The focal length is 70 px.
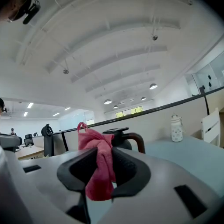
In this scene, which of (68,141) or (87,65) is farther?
(87,65)

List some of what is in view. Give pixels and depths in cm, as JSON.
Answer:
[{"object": "cloth", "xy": [105, 163], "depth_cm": 8.9}, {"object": "kettle", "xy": [121, 139], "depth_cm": 21.9}]

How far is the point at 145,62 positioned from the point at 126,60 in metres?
1.275

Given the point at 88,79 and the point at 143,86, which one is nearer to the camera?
the point at 88,79

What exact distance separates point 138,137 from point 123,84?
5.195 meters

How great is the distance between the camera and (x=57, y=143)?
0.740 m

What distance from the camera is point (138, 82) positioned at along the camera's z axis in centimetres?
483.2

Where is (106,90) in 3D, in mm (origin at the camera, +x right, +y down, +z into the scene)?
(-385, -1697, 5135)

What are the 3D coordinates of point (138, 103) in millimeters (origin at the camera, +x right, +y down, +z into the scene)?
(2598, -825, 6199)

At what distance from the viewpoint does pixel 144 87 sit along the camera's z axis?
18.178 ft

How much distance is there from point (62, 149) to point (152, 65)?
220.97 inches

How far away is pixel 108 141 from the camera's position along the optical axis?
0.359 ft

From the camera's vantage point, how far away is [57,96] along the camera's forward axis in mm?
2550

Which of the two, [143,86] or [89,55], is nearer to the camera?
[89,55]

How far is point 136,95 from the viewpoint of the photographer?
239.72 inches

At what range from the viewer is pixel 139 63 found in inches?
127.97

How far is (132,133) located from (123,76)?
178.74 inches

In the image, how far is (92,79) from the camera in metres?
3.734
